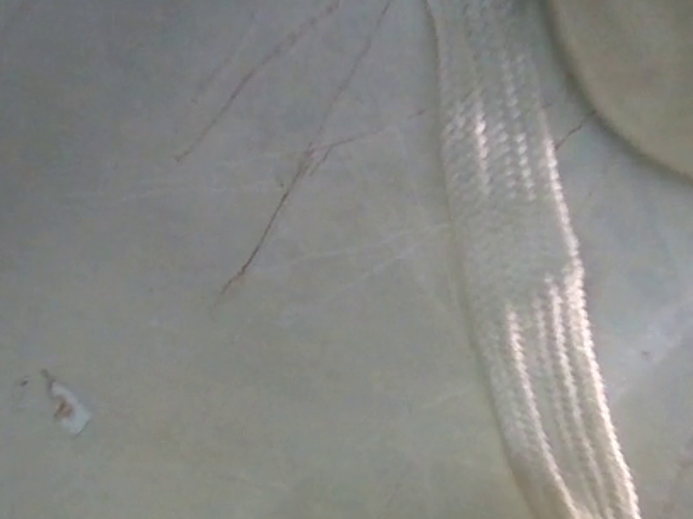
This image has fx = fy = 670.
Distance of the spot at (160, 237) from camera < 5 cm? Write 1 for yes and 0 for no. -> 0
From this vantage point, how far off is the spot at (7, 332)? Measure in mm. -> 108 mm
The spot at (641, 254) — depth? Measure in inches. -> 4.2 in
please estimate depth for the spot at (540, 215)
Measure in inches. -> 4.2 in
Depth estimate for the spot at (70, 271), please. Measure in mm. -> 107 mm
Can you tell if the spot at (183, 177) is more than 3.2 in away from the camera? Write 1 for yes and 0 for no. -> 1
